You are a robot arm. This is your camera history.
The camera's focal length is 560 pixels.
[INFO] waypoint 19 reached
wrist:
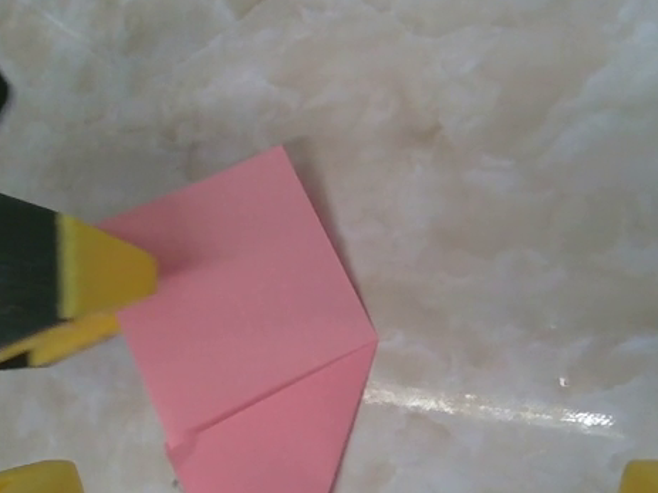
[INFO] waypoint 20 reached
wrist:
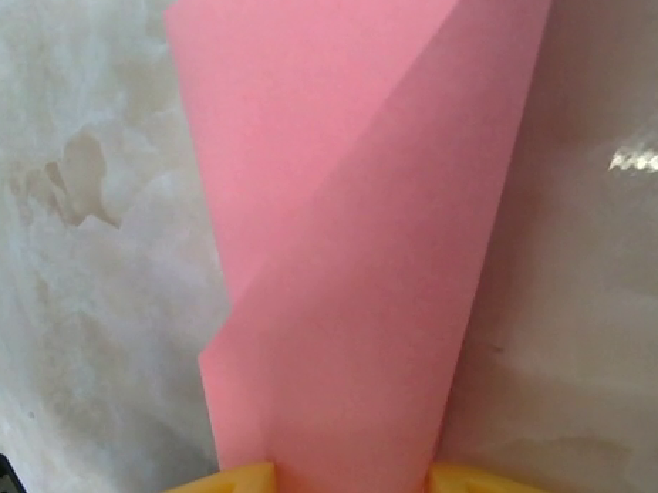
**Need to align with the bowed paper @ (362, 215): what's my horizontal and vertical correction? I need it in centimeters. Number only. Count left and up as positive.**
(-0.2, +4.4)

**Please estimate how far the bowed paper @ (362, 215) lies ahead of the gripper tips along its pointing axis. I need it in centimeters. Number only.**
1.2

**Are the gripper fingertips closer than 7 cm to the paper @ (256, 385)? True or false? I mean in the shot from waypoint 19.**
false

